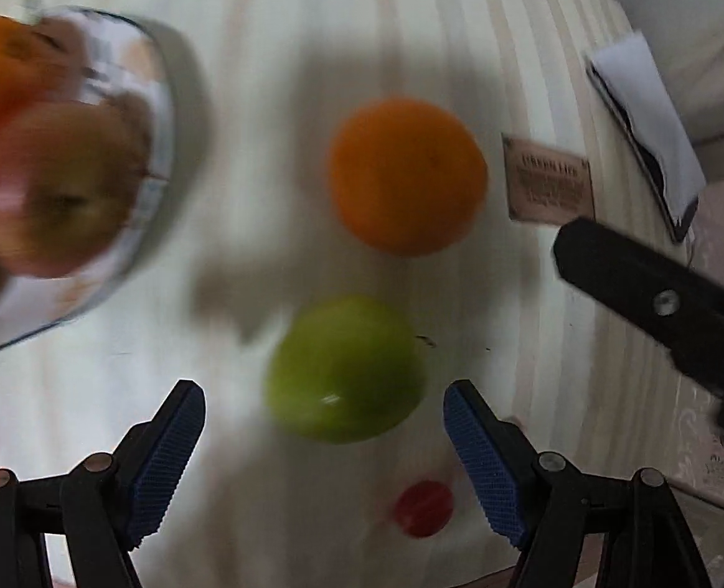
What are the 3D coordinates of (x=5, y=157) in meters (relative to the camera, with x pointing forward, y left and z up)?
(0.076, 0.113, 0.044)

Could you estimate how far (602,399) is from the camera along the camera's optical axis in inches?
8.96

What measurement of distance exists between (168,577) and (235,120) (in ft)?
0.825

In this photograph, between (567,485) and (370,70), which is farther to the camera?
(370,70)

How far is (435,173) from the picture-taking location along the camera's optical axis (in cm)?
13.3

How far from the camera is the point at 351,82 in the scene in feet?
0.566

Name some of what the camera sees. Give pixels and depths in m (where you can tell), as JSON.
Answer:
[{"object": "glass fruit plate", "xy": [157, 102]}, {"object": "brown card", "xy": [550, 183], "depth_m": 0.207}, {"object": "white cloth", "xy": [649, 126]}, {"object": "green apple", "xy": [344, 368], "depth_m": 0.131}]

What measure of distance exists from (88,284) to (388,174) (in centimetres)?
12.7

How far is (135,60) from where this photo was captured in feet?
0.405

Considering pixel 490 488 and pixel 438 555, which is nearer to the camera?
pixel 490 488

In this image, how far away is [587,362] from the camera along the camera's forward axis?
221mm

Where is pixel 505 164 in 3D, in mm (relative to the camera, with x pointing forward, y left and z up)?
(197, -83, 72)

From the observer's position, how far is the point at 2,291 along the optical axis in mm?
121

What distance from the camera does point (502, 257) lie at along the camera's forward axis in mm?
197

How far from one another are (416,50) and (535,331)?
17.3 cm

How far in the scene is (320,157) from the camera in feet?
0.557

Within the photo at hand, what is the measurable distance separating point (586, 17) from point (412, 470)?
37.7cm
